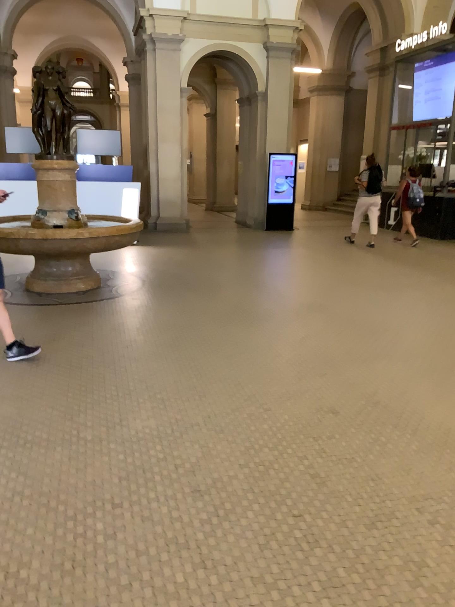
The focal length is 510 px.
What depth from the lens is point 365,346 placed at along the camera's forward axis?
426 centimetres

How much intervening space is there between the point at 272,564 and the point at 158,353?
7.64ft

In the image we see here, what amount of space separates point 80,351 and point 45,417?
1132mm

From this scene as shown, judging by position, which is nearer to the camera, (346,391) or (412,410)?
(412,410)

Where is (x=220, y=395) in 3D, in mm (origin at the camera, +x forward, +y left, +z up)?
(3316, 53, -615)

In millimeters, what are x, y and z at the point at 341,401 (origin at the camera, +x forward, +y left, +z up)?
(3260, -724, -635)

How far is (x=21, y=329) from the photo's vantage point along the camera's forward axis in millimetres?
4578

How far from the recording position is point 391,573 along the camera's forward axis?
6.19 ft

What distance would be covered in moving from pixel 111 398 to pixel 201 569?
156 cm

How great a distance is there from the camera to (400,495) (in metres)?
2.32

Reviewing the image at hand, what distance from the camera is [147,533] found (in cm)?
206

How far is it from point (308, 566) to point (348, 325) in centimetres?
312

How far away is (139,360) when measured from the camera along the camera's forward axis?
3902mm

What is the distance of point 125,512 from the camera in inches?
86.1

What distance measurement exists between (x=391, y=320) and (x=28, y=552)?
12.9ft

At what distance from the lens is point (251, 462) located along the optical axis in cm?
257

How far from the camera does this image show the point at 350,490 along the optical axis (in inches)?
92.6

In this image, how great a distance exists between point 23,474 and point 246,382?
1586 millimetres

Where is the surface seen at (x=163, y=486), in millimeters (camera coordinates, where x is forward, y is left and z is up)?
(2367, 303, -859)
